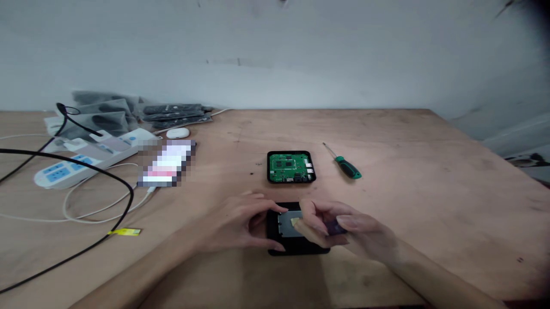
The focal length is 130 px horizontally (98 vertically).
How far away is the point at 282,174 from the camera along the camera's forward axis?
31.8 cm

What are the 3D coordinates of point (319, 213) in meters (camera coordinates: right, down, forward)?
(0.061, 0.104, 0.183)

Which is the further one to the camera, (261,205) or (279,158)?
(279,158)

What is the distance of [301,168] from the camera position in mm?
328

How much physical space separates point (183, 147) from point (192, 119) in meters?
0.132

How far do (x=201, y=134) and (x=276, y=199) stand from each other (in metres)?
0.338

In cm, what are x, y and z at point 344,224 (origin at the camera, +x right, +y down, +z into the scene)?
(6.8, 8.9, 13.1)

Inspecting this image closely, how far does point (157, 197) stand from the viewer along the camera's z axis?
295 mm

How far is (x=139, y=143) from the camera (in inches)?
14.19

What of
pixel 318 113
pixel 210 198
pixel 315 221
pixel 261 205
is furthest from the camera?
pixel 318 113

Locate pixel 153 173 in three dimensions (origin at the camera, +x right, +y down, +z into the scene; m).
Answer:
(-0.289, 0.058, 0.324)

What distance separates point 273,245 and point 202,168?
26.7cm

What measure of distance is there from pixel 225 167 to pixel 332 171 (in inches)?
10.52

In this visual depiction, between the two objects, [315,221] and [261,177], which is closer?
[315,221]

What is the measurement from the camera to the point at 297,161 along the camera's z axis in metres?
0.343

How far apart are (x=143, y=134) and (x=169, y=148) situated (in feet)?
0.372

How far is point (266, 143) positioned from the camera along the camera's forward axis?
1.287 feet

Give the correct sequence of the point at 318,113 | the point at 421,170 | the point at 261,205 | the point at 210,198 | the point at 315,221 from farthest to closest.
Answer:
the point at 318,113 → the point at 421,170 → the point at 210,198 → the point at 261,205 → the point at 315,221

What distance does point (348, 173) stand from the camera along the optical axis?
319 mm

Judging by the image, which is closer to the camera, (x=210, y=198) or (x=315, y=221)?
(x=315, y=221)

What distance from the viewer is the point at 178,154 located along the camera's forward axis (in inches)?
14.35

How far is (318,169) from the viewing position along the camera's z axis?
341mm

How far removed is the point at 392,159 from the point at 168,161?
1.934 ft
